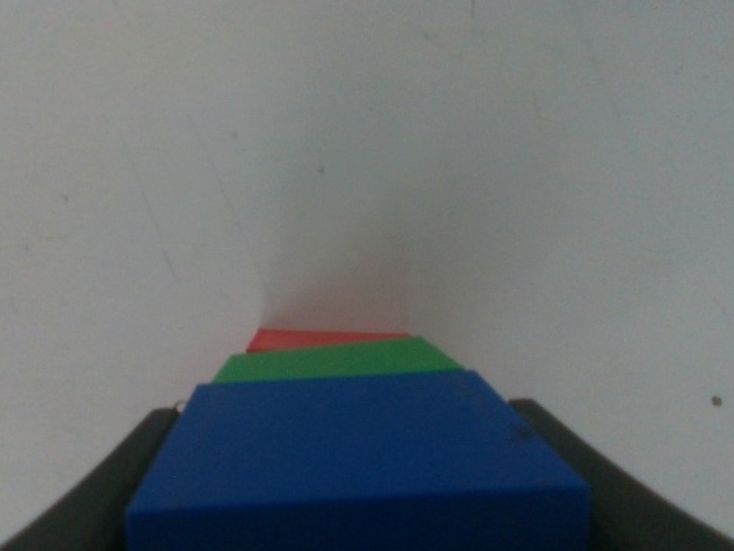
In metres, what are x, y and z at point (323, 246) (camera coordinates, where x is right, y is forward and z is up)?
(-0.014, 0.232, 0.010)

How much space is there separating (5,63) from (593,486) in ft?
0.701

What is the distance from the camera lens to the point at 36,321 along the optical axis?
22.4cm

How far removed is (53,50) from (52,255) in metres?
0.065

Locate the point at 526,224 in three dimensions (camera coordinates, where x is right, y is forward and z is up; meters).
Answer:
(0.053, 0.239, 0.017)

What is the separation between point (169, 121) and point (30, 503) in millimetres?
133

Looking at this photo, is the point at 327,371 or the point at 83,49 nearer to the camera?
the point at 327,371

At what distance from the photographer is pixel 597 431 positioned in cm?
24.4

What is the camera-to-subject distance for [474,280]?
238 mm

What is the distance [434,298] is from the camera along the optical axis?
9.34 inches

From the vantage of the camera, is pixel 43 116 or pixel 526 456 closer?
pixel 526 456

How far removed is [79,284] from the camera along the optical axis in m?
0.225

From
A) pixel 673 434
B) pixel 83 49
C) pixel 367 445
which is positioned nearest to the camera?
pixel 367 445

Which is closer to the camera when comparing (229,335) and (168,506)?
(168,506)

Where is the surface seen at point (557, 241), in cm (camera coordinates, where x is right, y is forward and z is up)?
(6.3, 24.1, 1.1)

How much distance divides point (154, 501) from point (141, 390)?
0.483ft

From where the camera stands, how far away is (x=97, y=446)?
228mm

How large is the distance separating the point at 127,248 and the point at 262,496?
15.2cm

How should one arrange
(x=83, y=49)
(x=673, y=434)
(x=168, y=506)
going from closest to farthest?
(x=168, y=506), (x=83, y=49), (x=673, y=434)

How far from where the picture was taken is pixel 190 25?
8.79 inches

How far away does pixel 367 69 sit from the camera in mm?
233

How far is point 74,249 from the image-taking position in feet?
0.735
